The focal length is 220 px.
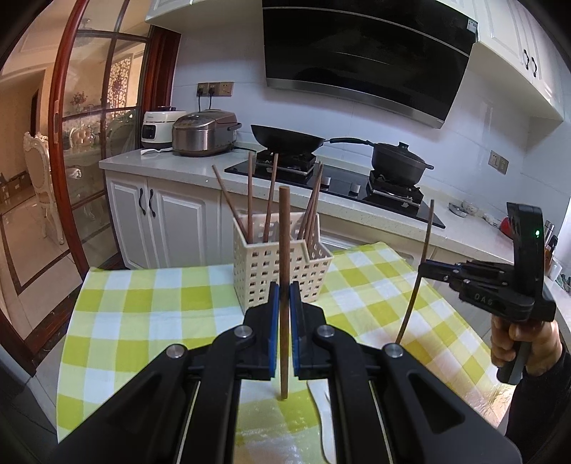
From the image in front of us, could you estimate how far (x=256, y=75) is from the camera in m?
1.004

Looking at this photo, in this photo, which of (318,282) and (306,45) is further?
(306,45)

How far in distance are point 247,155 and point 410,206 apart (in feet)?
2.545

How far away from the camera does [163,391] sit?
0.142ft

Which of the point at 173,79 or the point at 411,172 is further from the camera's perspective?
the point at 173,79

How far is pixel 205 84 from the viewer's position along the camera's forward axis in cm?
107.6

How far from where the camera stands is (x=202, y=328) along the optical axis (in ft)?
1.025

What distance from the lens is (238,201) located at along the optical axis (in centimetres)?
71.4

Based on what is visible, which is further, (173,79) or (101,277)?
(173,79)

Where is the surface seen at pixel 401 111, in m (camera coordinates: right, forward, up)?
(0.572, 0.840, 0.600)

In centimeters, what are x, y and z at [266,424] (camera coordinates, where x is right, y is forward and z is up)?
(-2.3, 19.8, -23.5)

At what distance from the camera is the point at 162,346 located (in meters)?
0.266

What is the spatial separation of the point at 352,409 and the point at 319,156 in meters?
1.204

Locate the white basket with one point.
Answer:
(274, 271)

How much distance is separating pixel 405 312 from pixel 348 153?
36.48 inches

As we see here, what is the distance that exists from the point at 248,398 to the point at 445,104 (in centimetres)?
123.5

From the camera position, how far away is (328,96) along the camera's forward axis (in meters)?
0.976

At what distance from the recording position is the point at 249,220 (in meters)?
0.328
